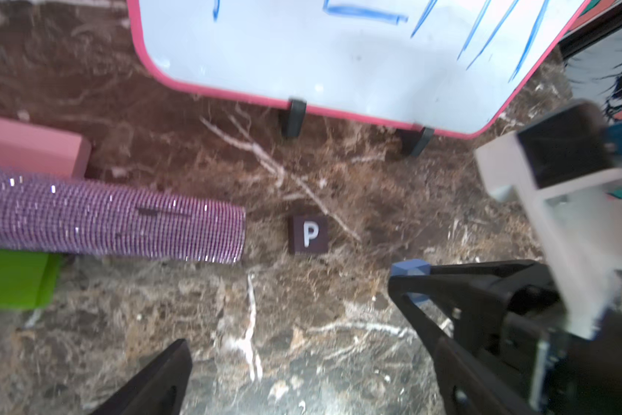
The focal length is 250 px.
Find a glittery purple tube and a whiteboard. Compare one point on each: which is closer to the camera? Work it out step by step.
Glittery purple tube: at (22, 212), depth ≈ 12.2 cm
Whiteboard: at (400, 59), depth ≈ 20.5 cm
Comparison: 12.2 < 20.5
Closer to the camera: glittery purple tube
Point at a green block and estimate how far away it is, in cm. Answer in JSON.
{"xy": [24, 271], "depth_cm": 13.4}
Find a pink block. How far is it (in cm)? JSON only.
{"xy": [17, 146], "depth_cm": 14.2}
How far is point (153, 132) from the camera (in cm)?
18.4
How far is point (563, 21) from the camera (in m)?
0.226
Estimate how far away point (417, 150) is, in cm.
26.2
